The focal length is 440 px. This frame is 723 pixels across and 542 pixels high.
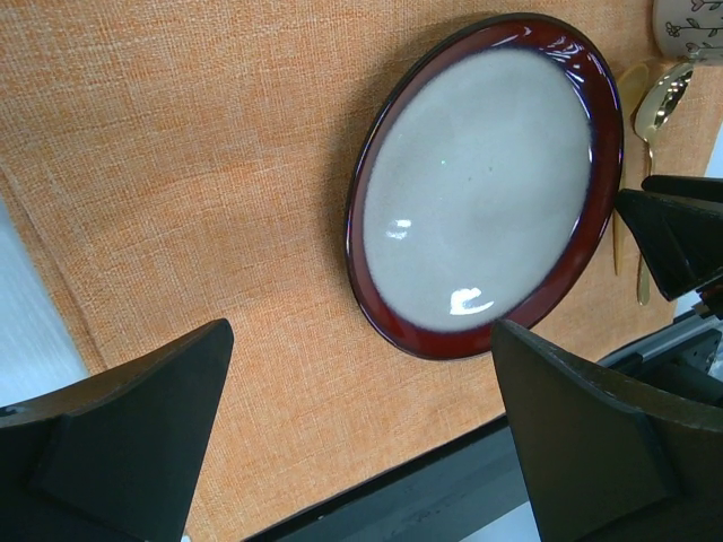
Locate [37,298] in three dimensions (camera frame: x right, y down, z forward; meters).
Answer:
(-0.140, 0.009, 0.188)

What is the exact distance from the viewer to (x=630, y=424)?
0.071 m

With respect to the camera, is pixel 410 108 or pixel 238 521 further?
pixel 238 521

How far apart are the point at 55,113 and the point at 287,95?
8.9 cm

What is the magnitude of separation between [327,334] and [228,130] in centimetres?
12.5

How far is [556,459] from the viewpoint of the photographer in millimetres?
100

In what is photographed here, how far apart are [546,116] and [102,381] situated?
0.259 meters

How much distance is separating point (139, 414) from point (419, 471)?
320 millimetres

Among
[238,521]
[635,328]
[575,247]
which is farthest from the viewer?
[635,328]

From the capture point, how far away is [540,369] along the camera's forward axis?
0.354 feet

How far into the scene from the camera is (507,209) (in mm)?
274

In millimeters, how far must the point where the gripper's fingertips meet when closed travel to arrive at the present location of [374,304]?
98

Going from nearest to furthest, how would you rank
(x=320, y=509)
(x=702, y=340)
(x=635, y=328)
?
(x=320, y=509)
(x=635, y=328)
(x=702, y=340)

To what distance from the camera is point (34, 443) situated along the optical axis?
0.062 m

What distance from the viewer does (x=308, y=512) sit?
0.335 m

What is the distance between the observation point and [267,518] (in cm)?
28.1

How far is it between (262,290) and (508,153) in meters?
0.161

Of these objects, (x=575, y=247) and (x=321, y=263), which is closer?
(x=321, y=263)

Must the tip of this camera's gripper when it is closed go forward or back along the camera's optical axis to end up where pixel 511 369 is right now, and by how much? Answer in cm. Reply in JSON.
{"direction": "back", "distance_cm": 1.9}

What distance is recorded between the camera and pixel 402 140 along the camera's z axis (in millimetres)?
224

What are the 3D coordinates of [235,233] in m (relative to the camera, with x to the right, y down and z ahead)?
(-0.062, -0.021, 0.212)

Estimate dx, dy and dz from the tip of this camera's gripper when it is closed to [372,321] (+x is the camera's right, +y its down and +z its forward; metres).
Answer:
(0.006, 0.007, 0.095)

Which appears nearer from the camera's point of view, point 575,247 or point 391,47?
point 391,47

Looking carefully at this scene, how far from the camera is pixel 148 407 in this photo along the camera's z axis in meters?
0.094

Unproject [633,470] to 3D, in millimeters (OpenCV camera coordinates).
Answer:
(44, 31, 71)

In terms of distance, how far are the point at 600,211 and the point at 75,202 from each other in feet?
0.998

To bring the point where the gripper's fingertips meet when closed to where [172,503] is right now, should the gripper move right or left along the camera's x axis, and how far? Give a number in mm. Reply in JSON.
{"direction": "left", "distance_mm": 44}
